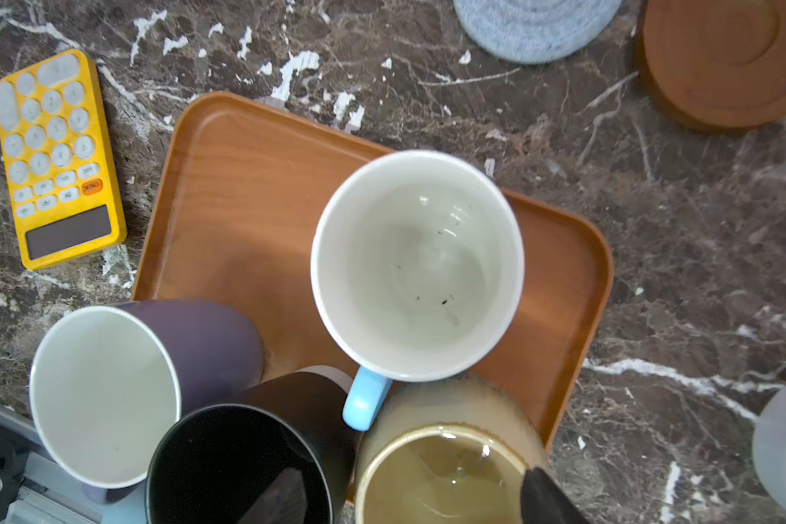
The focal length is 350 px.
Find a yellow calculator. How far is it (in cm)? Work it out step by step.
Location: (47, 100)
Opposite edges: (39, 62), (76, 257)
Span in the image = √((76 - 39)² + (257 - 62)²) = 198 px
True span ≈ 13.8 cm
Depth = focal length · true span / span in the image = 350 · 13.8 / 198 = 24.4 cm
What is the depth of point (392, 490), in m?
0.18
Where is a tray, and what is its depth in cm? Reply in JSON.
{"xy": [255, 167], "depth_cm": 24.9}
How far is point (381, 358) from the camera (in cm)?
14.2
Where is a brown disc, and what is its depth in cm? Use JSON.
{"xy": [743, 41], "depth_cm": 20.3}
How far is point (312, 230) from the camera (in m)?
0.25
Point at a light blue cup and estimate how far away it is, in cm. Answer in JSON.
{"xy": [414, 284], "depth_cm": 23.4}
